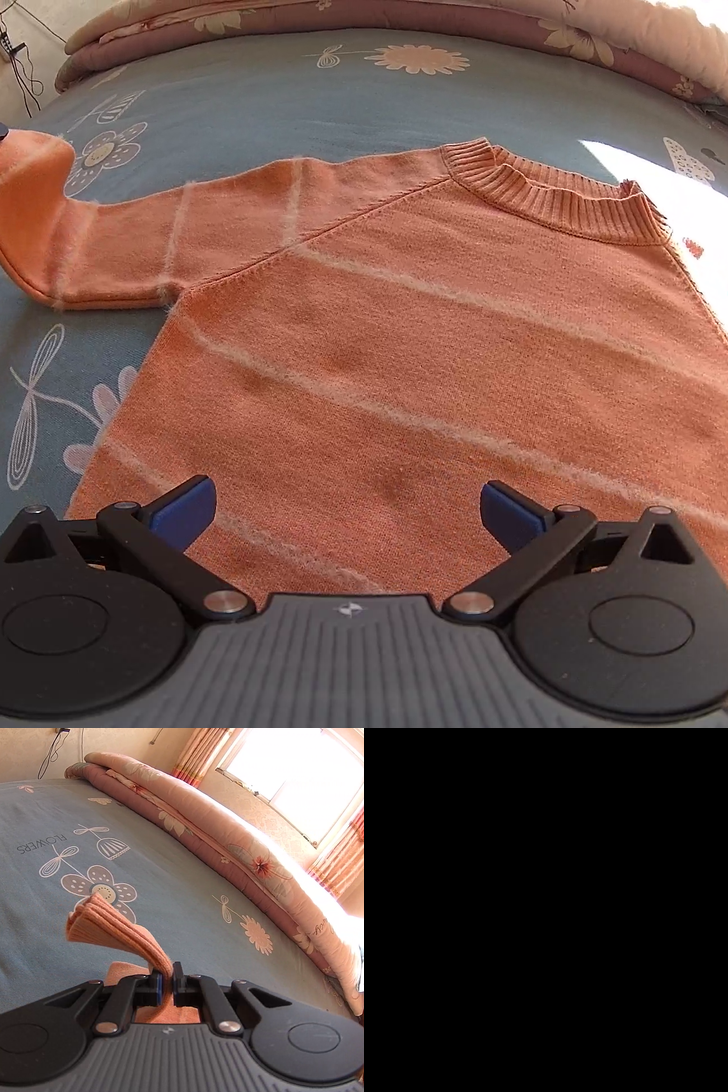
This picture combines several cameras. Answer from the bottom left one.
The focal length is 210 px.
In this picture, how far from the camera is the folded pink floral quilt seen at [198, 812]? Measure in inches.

29.0 in

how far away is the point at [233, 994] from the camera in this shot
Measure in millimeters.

90 mm

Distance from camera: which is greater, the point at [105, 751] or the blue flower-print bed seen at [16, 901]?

the point at [105, 751]

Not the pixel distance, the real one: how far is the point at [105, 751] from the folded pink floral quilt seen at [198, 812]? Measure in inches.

54.9 in

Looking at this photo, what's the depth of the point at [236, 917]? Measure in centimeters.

62.4 cm

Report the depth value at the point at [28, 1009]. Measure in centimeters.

5.6 cm

